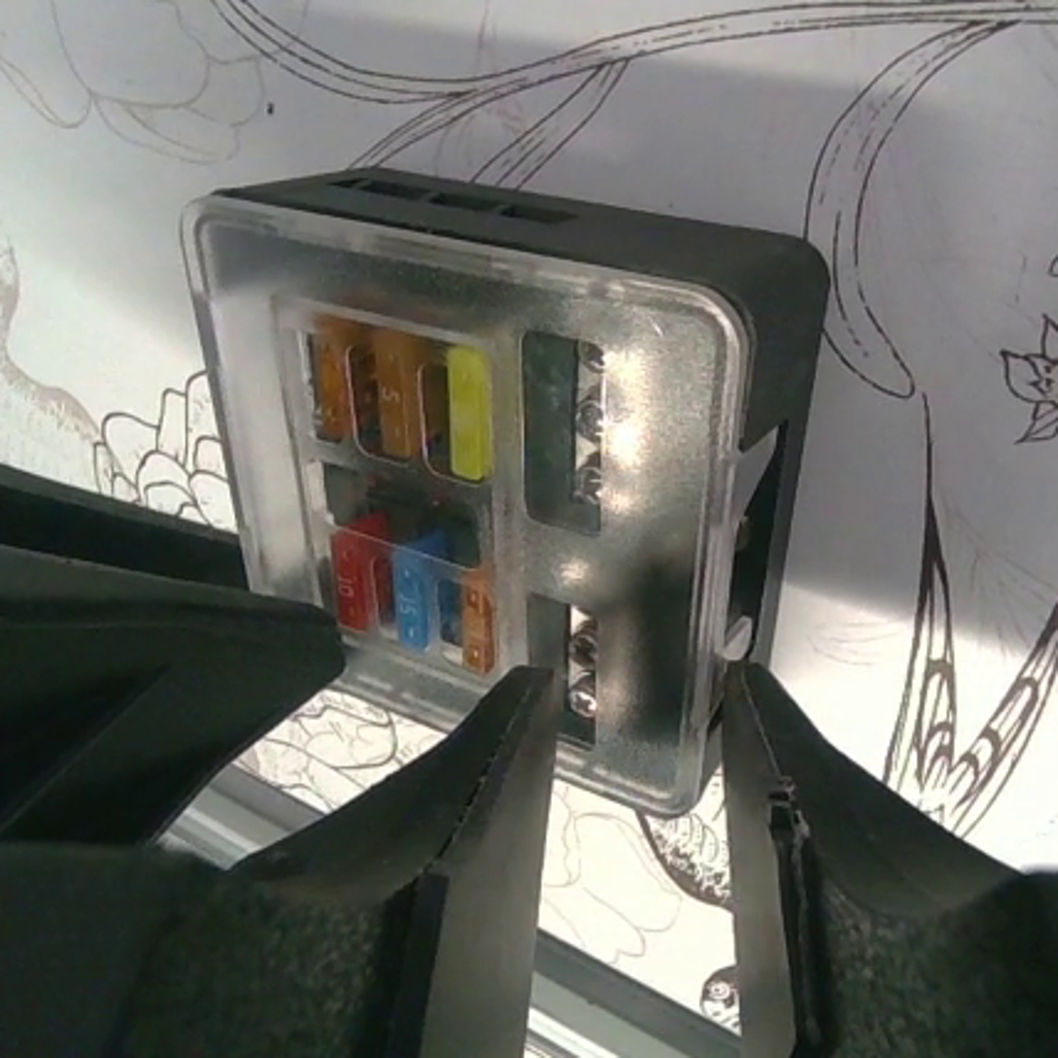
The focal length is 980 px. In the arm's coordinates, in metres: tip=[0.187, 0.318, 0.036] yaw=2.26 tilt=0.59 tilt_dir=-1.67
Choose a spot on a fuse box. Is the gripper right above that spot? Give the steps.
Fuse box: pixel (510, 414)
Going straight down, the gripper lands at: (610, 686)
Error right in the image: about -0.013 m
Error up in the image: about 0.043 m
Image right, in the arm's axes = (cos(yaw), sin(yaw)) = (cos(2.26), sin(2.26)) = (-0.636, 0.772)
Image up, in the arm's axes = (-sin(yaw), cos(yaw)) = (-0.772, -0.636)
Move = error right * image right + error up * image up = -0.013 * (-0.636, 0.772) + 0.043 * (-0.772, -0.636) = (-0.025, -0.037) m
New position = tip + move = (0.187, 0.318) + (-0.025, -0.037) = (0.162, 0.281) m
Distance to move = sqrt((-0.025)^2 + (-0.037)^2) = 0.045 m
Lined up (within 0.02 m)? 0.045 >= 0.02, so no
